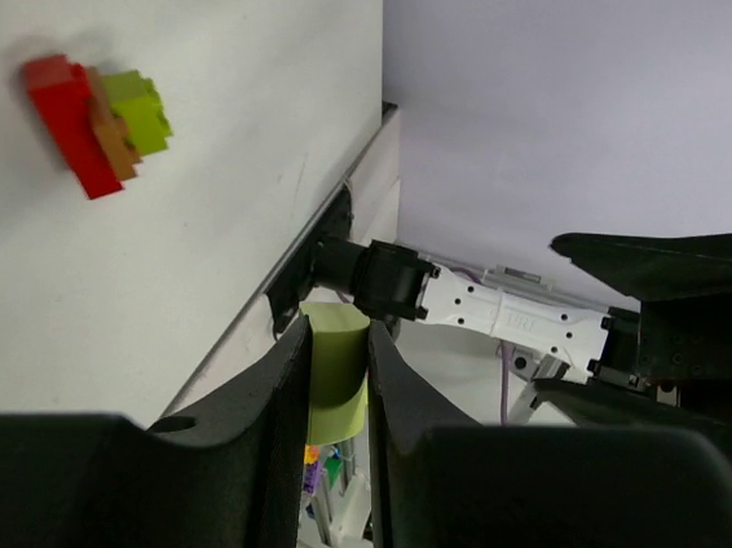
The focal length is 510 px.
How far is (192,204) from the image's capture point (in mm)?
379

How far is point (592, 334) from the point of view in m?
0.52

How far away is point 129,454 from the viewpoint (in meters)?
0.04

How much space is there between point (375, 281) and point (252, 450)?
48.9 cm

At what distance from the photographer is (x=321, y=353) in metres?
0.13

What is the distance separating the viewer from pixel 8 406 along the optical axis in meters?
0.28

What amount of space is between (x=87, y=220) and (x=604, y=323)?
0.47 m

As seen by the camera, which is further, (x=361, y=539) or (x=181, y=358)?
(x=361, y=539)

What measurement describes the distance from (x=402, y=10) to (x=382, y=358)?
64.8 centimetres

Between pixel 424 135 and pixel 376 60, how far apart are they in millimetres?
166

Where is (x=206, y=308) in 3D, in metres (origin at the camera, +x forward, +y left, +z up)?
(0.440, 0.139, -0.030)

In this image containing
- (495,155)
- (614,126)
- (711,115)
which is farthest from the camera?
(495,155)

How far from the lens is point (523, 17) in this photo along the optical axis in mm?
600

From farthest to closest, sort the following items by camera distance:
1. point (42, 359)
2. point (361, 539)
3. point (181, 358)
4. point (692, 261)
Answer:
1. point (361, 539)
2. point (181, 358)
3. point (42, 359)
4. point (692, 261)

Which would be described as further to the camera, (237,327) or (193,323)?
(237,327)

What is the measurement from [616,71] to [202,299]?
54.4 centimetres

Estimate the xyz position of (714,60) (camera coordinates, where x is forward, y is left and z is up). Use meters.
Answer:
(0.557, -0.387, 0.238)

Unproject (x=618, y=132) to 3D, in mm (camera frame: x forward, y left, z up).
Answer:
(658, -330, 185)

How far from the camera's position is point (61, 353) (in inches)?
11.90

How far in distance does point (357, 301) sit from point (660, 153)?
0.45 metres

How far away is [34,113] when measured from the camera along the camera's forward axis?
9.54 inches

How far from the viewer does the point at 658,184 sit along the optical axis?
68.9 centimetres

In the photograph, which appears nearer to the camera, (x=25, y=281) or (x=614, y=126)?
(x=25, y=281)
